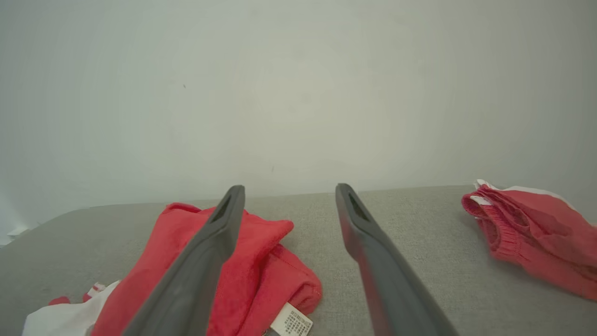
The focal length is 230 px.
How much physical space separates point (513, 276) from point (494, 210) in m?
0.075

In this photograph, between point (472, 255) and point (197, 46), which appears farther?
point (197, 46)

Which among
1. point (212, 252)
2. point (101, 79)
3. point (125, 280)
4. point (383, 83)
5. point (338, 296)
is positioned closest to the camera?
point (212, 252)

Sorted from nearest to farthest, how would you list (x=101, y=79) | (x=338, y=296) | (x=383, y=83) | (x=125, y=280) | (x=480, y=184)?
(x=125, y=280) → (x=338, y=296) → (x=480, y=184) → (x=383, y=83) → (x=101, y=79)

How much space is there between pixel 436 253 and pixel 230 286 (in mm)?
242

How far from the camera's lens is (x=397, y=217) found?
13.75 inches

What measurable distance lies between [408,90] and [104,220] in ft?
2.403

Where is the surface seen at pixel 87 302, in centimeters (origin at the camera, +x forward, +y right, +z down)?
(23.9, -23.0, 12.9)

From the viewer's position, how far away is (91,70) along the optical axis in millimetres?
599

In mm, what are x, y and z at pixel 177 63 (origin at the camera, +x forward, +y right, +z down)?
(564, -301, -308)

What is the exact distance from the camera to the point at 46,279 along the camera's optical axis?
1.037 feet

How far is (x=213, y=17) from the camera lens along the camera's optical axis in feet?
1.678

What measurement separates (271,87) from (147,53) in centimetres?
33.1

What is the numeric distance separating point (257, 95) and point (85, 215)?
0.500 m

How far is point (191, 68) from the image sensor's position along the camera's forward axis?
0.565 meters

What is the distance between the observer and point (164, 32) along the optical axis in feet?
1.765

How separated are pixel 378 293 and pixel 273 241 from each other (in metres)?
0.200

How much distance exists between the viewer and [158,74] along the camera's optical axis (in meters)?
0.582

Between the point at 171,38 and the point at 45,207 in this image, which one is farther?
the point at 45,207

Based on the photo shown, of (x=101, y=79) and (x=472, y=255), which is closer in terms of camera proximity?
(x=472, y=255)

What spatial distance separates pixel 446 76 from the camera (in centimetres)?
50.1

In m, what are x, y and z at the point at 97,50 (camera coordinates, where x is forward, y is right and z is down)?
(0.575, -0.529, -0.357)

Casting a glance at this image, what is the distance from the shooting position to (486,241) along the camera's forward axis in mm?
282
